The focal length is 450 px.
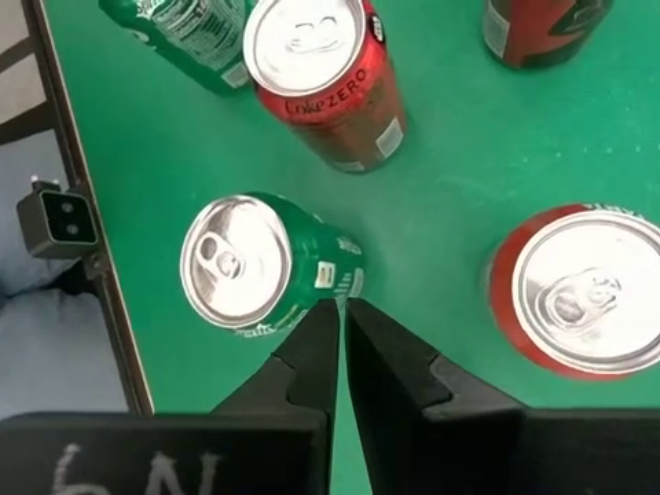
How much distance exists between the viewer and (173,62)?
280 millimetres

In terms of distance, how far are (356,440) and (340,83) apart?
222 millimetres

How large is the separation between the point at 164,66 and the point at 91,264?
171mm

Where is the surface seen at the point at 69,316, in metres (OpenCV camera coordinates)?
(-0.357, 0.095, 0.591)

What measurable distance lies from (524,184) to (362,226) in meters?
0.10

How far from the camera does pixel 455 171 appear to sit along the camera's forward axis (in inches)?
11.32

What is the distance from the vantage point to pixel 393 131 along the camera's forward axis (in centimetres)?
25.9

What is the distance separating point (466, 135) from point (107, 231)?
11.15 inches

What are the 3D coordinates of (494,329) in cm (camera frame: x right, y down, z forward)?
(9.9, 4.9, 27.6)

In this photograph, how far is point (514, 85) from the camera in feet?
0.92

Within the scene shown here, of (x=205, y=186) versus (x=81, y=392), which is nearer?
(x=205, y=186)

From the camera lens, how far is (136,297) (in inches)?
13.61

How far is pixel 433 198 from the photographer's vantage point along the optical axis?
290 millimetres

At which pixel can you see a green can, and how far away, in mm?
(260, 261), 185 mm

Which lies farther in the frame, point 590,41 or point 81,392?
point 81,392

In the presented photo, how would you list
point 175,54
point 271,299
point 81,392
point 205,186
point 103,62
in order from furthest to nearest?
point 81,392
point 103,62
point 205,186
point 175,54
point 271,299

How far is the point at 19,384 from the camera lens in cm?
55.5

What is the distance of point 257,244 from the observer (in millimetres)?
186
